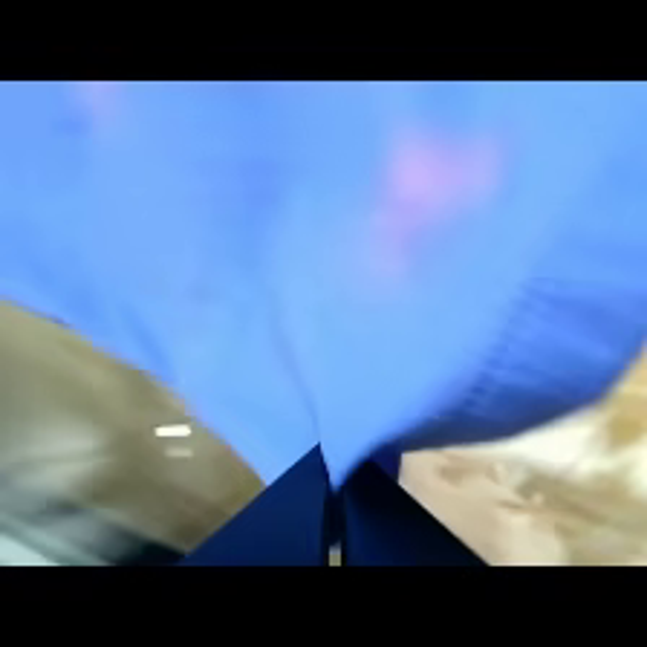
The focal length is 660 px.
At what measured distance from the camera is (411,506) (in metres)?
0.124

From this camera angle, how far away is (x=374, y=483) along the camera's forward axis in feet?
0.444

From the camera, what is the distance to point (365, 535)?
0.116 metres

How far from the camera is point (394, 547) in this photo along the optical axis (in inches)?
4.29

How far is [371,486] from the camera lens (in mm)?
134

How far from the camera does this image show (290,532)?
4.50 inches

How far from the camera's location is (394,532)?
11.4cm

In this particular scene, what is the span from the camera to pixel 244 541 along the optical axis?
0.363 ft
